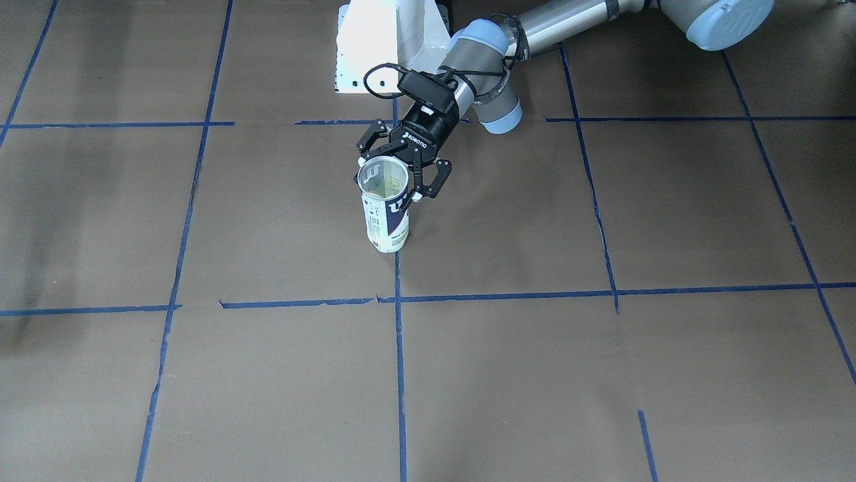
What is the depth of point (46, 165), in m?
0.914
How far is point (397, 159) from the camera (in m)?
0.714
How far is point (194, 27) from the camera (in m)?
1.077
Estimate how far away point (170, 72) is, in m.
1.022
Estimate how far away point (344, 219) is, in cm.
89.4
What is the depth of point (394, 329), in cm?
81.2
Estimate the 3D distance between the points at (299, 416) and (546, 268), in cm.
50.7
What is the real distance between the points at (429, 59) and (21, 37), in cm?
91.4
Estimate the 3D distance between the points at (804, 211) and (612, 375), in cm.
56.8
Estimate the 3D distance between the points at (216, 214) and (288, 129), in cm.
23.4
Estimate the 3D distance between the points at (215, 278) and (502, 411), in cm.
55.7
